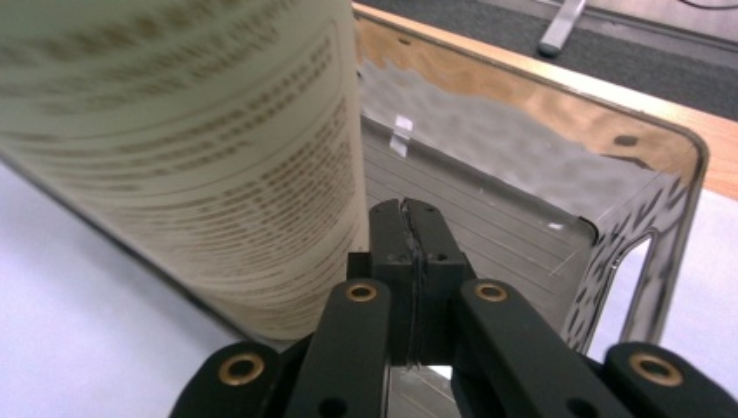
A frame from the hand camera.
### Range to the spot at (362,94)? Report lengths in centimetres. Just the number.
24.0

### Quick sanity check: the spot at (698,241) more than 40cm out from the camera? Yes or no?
no

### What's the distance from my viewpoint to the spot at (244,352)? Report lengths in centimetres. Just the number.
6.0

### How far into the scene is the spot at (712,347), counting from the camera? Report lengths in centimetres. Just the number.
17.5

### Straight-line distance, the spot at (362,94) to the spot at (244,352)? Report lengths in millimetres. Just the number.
204

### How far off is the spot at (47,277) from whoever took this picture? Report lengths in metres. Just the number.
0.207

